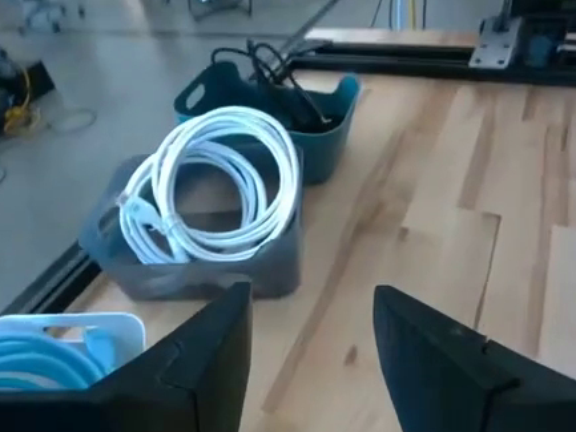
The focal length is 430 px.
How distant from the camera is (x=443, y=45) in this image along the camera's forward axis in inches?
27.95

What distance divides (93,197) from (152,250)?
1916mm

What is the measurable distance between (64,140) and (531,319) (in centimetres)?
279.1

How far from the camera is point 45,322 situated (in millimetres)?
309

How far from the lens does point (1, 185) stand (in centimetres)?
231.4

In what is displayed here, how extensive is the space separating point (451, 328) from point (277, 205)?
0.319 metres

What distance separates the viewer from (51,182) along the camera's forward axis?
7.446 ft

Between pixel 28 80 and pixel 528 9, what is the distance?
350.3cm

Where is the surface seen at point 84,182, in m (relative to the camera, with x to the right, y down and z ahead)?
(-1.070, -0.175, 2.226)

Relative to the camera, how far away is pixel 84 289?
0.435 m

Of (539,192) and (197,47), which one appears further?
(197,47)

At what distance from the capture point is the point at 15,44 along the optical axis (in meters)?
3.958

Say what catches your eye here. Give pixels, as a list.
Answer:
- white cable coil [224, 184]

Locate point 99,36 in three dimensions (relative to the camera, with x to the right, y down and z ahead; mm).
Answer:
(-1743, -1655, 3933)

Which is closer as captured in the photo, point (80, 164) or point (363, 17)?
point (80, 164)

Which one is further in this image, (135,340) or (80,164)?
(80,164)

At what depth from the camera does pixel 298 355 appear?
1.141ft

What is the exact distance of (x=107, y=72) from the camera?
3286 millimetres
